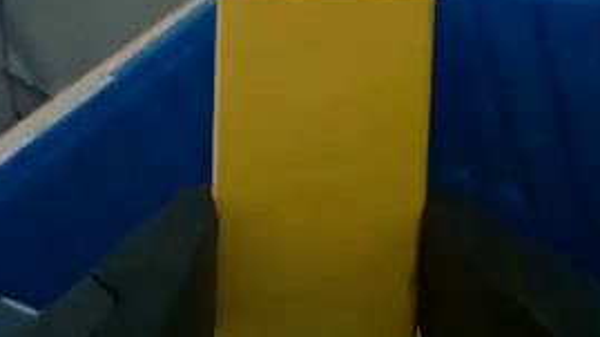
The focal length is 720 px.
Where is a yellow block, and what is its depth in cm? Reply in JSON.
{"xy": [326, 47], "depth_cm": 9.6}
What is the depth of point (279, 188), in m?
0.097
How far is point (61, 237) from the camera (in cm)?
36.0
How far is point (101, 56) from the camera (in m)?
2.429
